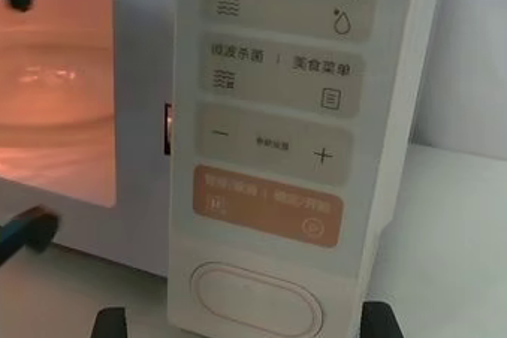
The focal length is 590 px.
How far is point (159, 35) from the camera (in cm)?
21.7
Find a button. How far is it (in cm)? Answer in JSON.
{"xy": [244, 296], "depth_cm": 24.5}
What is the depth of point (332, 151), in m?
0.206
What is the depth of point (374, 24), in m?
0.185
